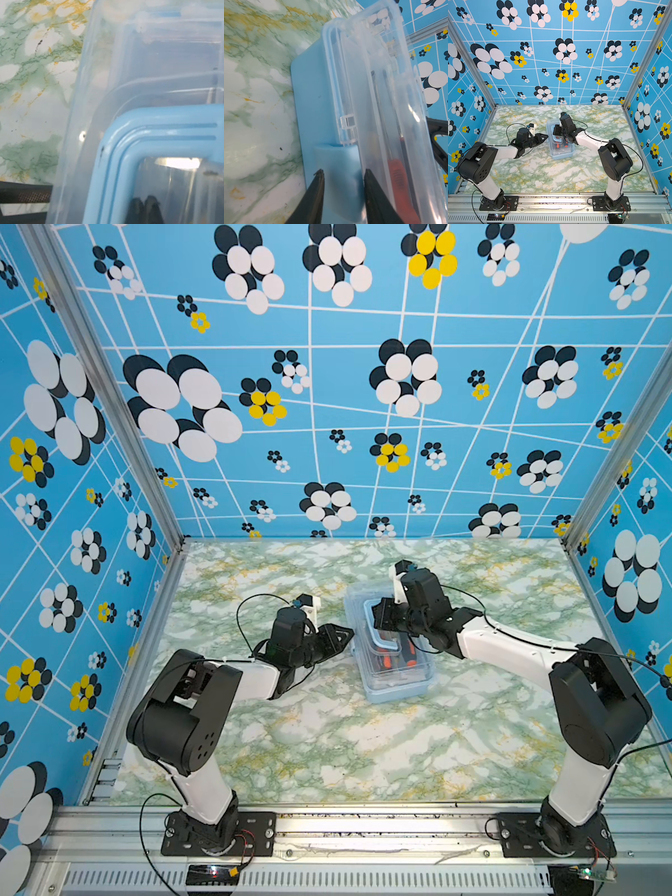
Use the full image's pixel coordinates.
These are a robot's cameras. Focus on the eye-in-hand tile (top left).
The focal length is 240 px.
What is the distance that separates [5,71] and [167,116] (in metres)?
0.302

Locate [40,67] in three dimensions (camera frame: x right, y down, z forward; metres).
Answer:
(-0.088, -0.055, 0.312)

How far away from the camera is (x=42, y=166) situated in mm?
286

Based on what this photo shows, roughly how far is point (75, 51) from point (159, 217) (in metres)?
0.236

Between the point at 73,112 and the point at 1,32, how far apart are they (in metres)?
0.189

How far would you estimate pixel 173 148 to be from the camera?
0.096 m

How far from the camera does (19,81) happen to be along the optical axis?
327mm

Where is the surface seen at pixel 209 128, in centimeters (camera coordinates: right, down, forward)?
(3.8, 0.5, 9.1)

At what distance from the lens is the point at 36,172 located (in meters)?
0.290

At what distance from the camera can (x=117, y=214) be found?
0.101 meters

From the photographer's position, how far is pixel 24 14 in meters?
0.346

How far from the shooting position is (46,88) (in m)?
0.302

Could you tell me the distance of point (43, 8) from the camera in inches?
12.93

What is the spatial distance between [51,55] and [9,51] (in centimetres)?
7.7

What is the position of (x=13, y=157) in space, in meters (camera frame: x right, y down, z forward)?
(-0.113, 0.047, 0.310)

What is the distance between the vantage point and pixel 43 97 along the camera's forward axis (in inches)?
11.88
